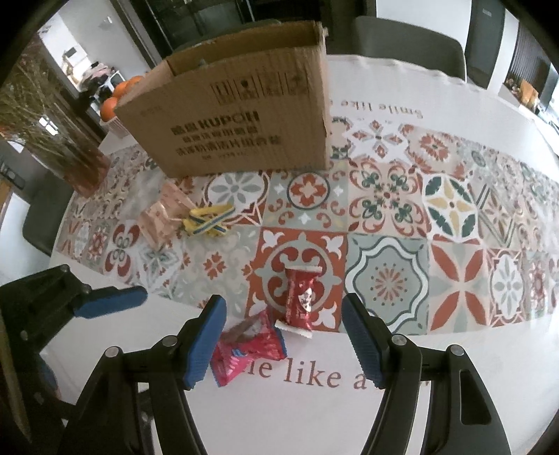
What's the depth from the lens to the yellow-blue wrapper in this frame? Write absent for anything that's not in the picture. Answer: Somewhere near 0.230 meters.
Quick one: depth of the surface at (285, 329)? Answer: Depth: 0.179 meters.
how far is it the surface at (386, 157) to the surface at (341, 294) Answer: Estimated: 0.182 meters.
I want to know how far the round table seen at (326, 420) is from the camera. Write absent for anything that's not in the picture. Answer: Close to 0.151 meters.
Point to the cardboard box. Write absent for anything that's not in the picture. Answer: (244, 115)
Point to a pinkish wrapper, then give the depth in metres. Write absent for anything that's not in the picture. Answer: (161, 217), 0.231 meters
